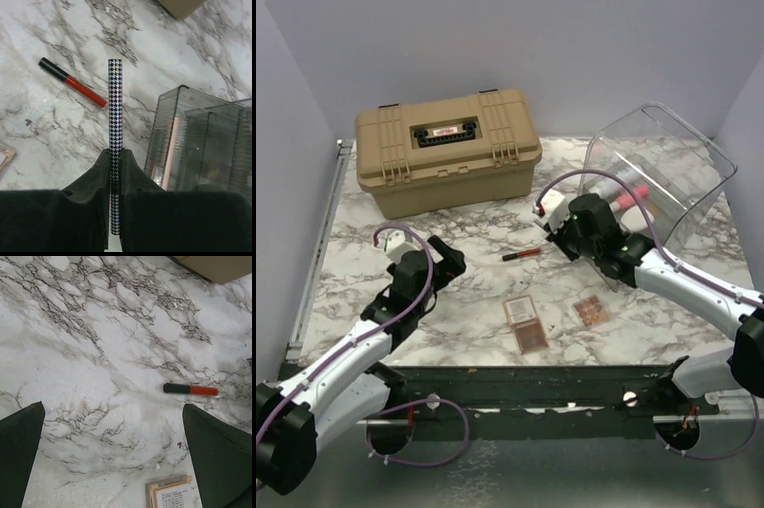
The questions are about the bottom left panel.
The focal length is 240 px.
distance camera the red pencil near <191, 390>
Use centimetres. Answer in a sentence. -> The red pencil near <191, 390> sits 32.7 centimetres from the camera.
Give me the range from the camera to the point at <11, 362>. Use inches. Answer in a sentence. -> The camera sees the point at <11, 362> at a depth of 8.3 inches.
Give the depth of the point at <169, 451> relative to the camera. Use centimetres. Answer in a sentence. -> From where the picture was taken, the point at <169, 451> is about 30.9 centimetres away.
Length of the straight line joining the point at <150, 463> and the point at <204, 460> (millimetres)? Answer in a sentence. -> Measured point to point, the point at <150, 463> and the point at <204, 460> are 188 millimetres apart.
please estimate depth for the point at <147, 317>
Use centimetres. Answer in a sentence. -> From the lens, the point at <147, 317> is about 30.8 centimetres away.
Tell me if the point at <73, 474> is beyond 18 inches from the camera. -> no
